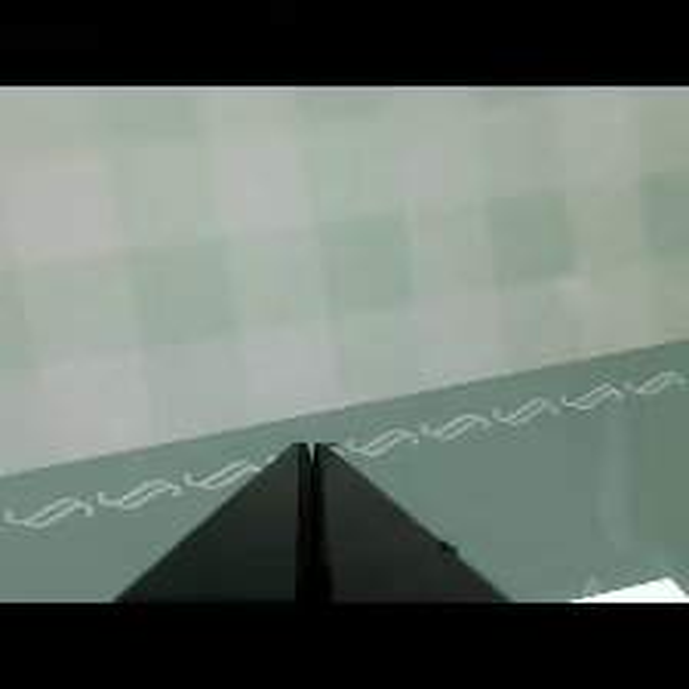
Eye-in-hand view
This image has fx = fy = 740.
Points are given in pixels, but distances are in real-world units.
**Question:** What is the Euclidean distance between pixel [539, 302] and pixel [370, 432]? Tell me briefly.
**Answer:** Somewhere around 96 millimetres.

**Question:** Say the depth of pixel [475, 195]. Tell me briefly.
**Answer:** Somewhere near 319 millimetres.

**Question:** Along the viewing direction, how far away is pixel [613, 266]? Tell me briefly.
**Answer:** I'd say 338 millimetres.

